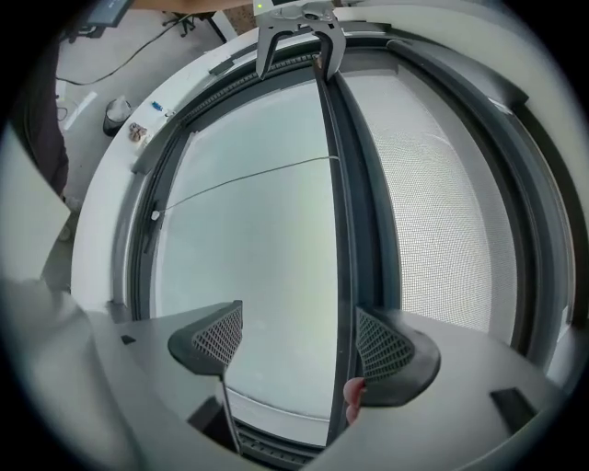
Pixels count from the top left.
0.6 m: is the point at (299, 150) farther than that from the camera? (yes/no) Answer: No
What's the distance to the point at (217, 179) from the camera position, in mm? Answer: Roughly 284 mm from the viewpoint.
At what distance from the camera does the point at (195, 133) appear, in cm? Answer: 40.4 cm, roughly.
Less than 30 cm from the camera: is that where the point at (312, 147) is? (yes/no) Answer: Yes
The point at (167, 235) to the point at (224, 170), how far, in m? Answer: Approximately 0.255 m.
